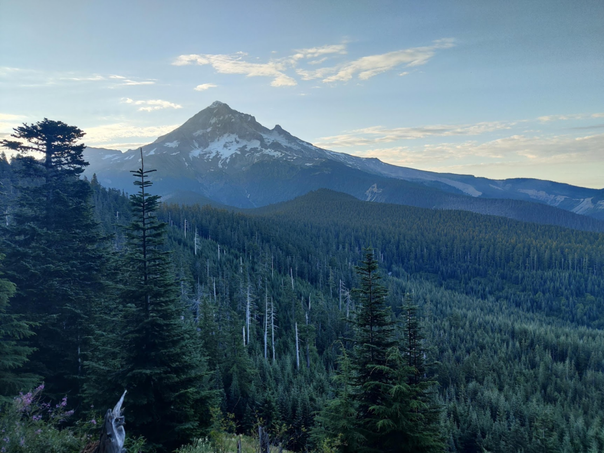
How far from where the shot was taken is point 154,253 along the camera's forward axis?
1575 cm

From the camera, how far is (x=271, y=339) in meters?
72.8

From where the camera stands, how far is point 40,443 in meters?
8.77

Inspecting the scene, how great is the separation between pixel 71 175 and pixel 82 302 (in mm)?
9513

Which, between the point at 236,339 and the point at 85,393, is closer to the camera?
the point at 85,393

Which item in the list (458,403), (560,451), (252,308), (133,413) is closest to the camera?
(133,413)

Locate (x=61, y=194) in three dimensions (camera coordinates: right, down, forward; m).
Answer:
(-14.68, -1.92, 22.02)

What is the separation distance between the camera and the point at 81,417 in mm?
15688

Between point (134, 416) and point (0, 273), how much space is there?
30.0 ft

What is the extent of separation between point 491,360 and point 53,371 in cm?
7469

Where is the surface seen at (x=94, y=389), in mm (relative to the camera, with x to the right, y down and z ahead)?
(-8508, 6674, 14789)

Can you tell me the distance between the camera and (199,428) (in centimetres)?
1478

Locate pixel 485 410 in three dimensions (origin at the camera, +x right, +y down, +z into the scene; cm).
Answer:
(2742, 2742, 5394)

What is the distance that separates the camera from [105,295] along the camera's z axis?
20781mm

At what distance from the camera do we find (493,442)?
42250mm

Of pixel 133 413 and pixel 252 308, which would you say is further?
pixel 252 308

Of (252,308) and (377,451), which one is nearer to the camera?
(377,451)

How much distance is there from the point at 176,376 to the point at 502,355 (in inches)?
3003

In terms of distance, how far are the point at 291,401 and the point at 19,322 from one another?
31439mm

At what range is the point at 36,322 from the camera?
16781 millimetres

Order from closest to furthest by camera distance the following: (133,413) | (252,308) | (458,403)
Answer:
(133,413) → (458,403) → (252,308)

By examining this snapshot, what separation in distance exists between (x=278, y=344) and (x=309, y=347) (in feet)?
20.8

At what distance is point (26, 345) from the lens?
17531 millimetres
